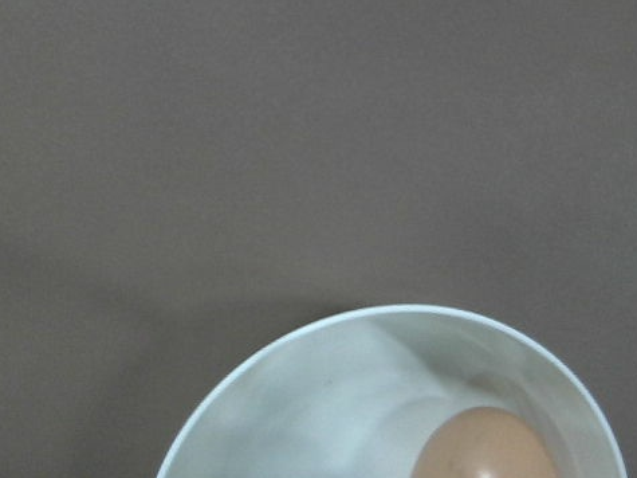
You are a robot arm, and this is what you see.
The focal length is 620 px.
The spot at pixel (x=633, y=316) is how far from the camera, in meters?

0.203 m

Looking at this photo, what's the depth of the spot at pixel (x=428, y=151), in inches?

7.5 in

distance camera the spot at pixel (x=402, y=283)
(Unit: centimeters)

19.2 cm

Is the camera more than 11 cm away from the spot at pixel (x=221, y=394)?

yes

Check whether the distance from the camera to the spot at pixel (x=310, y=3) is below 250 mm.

yes

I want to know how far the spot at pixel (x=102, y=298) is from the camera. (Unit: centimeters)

18.3 cm

